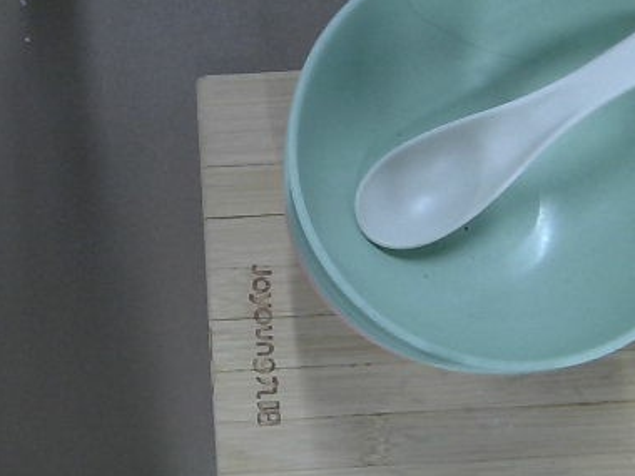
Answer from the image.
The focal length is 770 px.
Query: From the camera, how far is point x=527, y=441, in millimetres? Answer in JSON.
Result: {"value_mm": 344}
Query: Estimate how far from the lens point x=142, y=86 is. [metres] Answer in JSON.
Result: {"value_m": 0.352}
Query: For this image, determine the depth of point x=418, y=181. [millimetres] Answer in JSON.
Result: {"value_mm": 283}
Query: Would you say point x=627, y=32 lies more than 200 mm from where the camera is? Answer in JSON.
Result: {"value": true}
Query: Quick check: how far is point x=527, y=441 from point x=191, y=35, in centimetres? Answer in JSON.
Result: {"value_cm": 23.7}
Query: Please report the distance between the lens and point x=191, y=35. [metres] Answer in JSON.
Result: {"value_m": 0.356}
